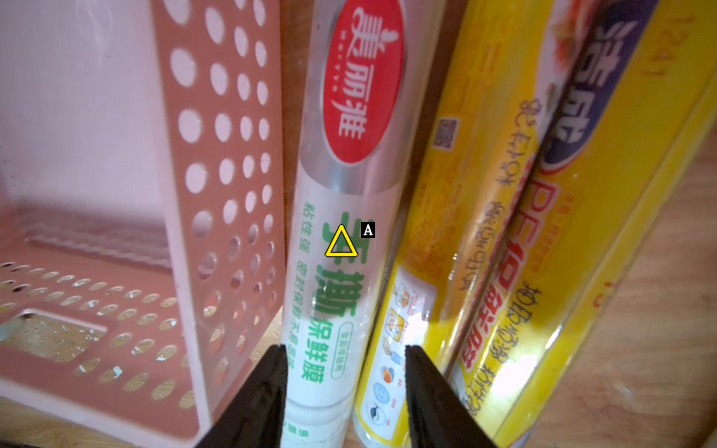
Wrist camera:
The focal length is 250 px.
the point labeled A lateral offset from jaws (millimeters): 5 left
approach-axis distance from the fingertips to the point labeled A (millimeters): 23
